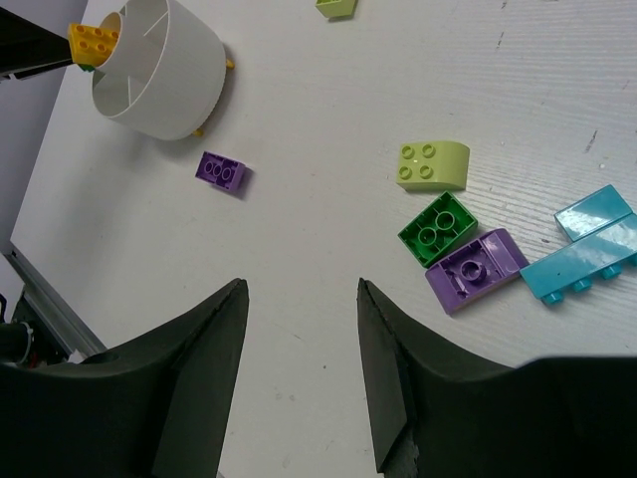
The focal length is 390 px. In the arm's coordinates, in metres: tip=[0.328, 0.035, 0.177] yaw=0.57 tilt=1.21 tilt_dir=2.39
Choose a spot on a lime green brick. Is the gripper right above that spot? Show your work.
Lime green brick: pixel (430, 166)
Going straight down, the gripper lands at: (435, 314)
Gap right in the picture ≈ 0.010 m
Gap up in the picture ≈ 0.104 m
Picture right, in the arm's axes = (cos(yaw), sin(yaw)) = (cos(0.57), sin(0.57)) = (0.842, 0.540)
Picture up, in the arm's axes = (-sin(yaw), cos(yaw)) = (-0.540, 0.842)
Move = gap right · picture right + gap up · picture up = 0.010 · (0.842, 0.540) + 0.104 · (-0.540, 0.842) = (-0.048, 0.093) m
Target = tip + move = (0.328, 0.035) + (-0.048, 0.093) = (0.280, 0.128) m
Distance to move = √((-0.048)² + 0.093²) = 0.105 m
Lined up (within 0.02 m)? 0.105 ≥ 0.02, so no
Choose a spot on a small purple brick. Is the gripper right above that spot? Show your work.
Small purple brick: pixel (492, 259)
Going straight down, the gripper lands at: (435, 314)
Gap right in the picture ≈ 0.046 m
Gap up in the picture ≈ 0.031 m
Picture right, in the arm's axes = (cos(yaw), sin(yaw)) = (cos(0.57), sin(0.57)) = (0.842, 0.540)
Picture up, in the arm's axes = (-sin(yaw), cos(yaw)) = (-0.540, 0.842)
Move = gap right · picture right + gap up · picture up = 0.046 · (0.842, 0.540) + 0.031 · (-0.540, 0.842) = (0.022, 0.051) m
Target = tip + move = (0.328, 0.035) + (0.022, 0.051) = (0.350, 0.086) m
Distance to move = √(0.022² + 0.051²) = 0.056 m
Lined up (within 0.02 m)? 0.056 ≥ 0.02, so no
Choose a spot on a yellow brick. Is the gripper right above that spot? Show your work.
Yellow brick: pixel (92, 44)
Going straight down, the gripper lands at: (435, 314)
Gap right in the picture ≈ -0.287 m
Gap up in the picture ≈ 0.269 m
Picture right, in the arm's axes = (cos(yaw), sin(yaw)) = (cos(0.57), sin(0.57)) = (0.842, 0.540)
Picture up, in the arm's axes = (-sin(yaw), cos(yaw)) = (-0.540, 0.842)
Move = gap right · picture right + gap up · picture up = -0.287 · (0.842, 0.540) + 0.269 · (-0.540, 0.842) = (-0.387, 0.072) m
Target = tip + move = (0.328, 0.035) + (-0.387, 0.072) = (-0.059, 0.107) m
Distance to move = √((-0.387)² + 0.072²) = 0.394 m
Lined up (within 0.02 m)? 0.394 ≥ 0.02, so no
